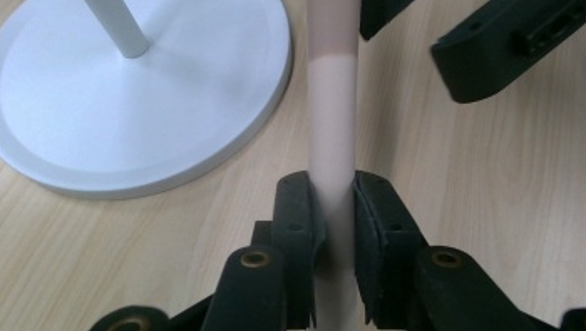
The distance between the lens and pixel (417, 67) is 240 mm.
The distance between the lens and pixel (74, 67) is 245 mm.
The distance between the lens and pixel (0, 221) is 212 mm.
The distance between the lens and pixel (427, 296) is 61 mm.
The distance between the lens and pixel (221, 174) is 216 mm.
